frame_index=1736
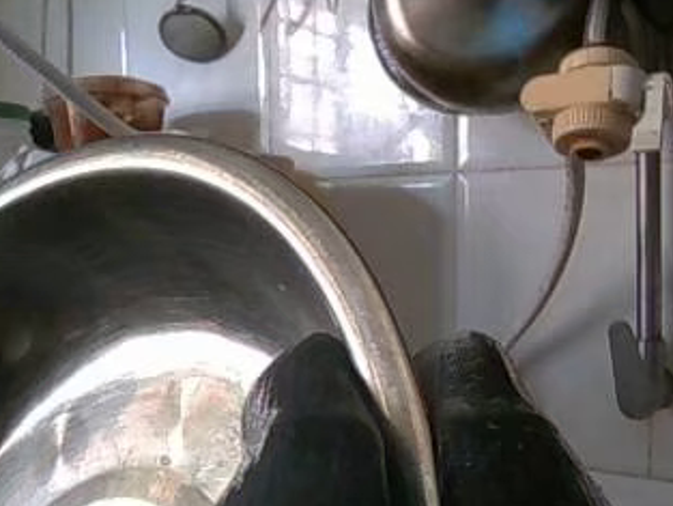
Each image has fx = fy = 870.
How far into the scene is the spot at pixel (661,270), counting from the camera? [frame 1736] Approx. 632 millimeters
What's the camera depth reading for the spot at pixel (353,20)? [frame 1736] Approx. 765 millimeters
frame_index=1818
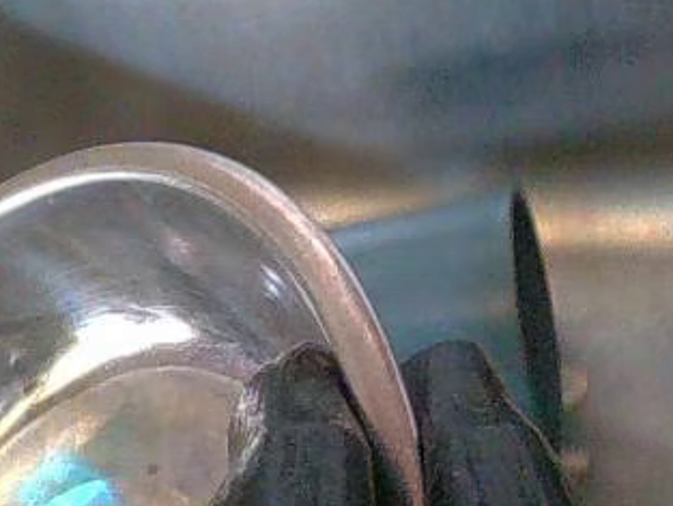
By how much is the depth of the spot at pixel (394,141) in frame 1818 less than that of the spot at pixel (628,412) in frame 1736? 297 millimeters
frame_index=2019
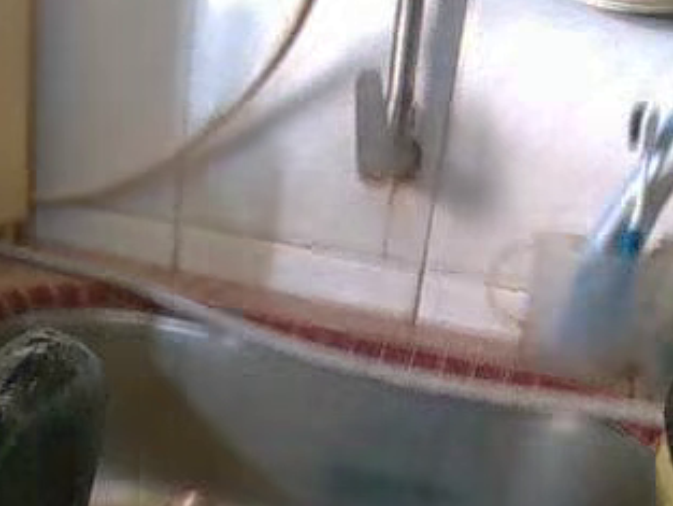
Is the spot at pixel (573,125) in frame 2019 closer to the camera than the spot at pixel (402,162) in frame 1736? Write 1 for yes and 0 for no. 1
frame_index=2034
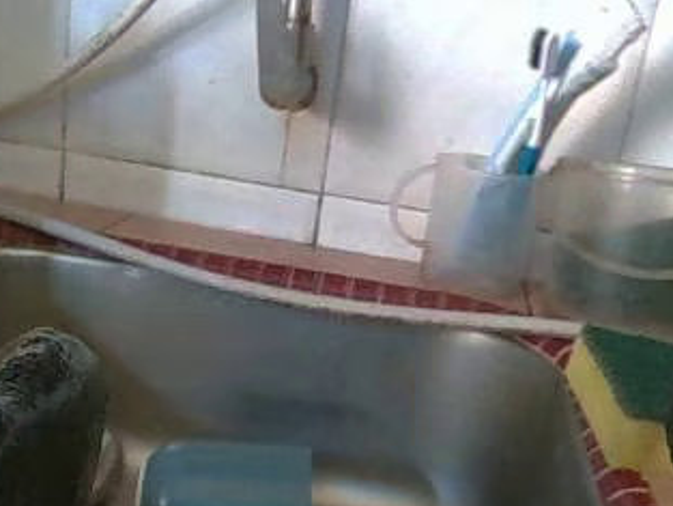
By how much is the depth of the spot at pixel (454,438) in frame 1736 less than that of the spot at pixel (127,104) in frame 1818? 232 millimeters
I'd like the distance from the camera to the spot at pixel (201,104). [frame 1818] Approx. 299 millimeters
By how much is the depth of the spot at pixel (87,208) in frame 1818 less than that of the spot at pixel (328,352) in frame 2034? 390 millimeters
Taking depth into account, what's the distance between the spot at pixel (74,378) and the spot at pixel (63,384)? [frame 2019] Approx. 3 millimeters
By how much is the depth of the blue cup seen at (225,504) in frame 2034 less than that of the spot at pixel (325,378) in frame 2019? 81 millimeters
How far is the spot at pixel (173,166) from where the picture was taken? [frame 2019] Approx. 643 millimeters
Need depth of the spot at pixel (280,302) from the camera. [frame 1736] Approx. 138 millimeters
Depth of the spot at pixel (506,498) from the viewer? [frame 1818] Approx. 67 millimeters
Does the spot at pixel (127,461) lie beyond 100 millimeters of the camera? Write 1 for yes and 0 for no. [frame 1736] 1
